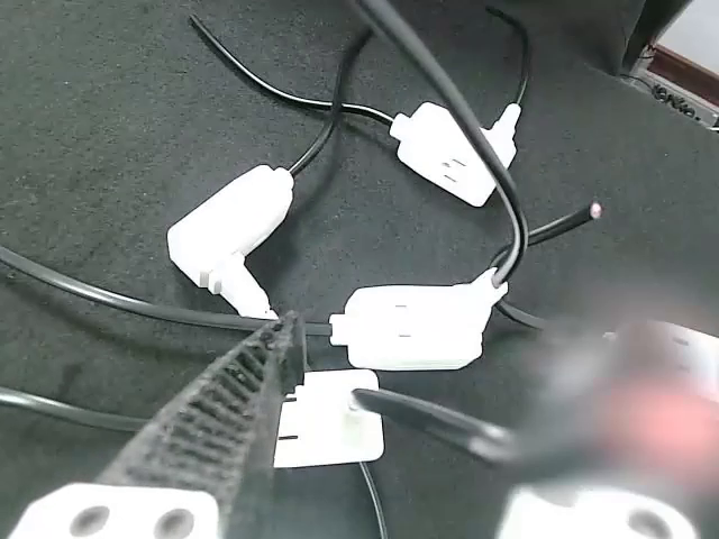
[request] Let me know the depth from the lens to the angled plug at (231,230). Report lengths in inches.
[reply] The distance between the lens and the angled plug at (231,230) is 7.6 in.
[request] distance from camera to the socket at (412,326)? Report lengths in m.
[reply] The socket at (412,326) appears at a camera distance of 0.190 m.
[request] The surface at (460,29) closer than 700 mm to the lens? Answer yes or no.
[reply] Yes.
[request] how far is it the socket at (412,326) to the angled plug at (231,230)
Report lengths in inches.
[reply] Between the socket at (412,326) and the angled plug at (231,230), the distance is 3.0 in.
